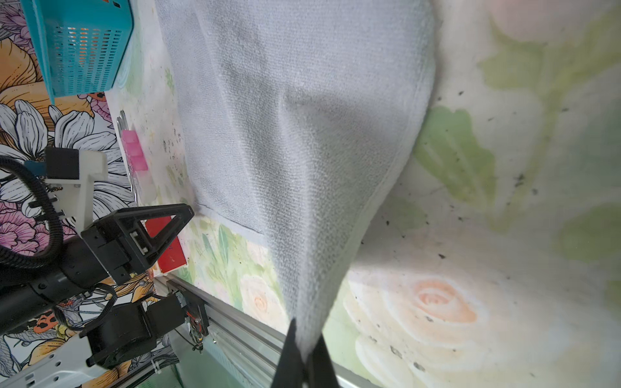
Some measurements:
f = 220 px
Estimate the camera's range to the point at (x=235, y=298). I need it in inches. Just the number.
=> 12.1
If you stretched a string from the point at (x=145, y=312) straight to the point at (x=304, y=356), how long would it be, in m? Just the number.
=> 0.461
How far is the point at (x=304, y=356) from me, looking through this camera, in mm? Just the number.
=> 70
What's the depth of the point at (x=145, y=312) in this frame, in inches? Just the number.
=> 15.7
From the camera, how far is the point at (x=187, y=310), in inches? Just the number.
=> 17.5
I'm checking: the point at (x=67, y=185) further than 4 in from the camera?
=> Yep.
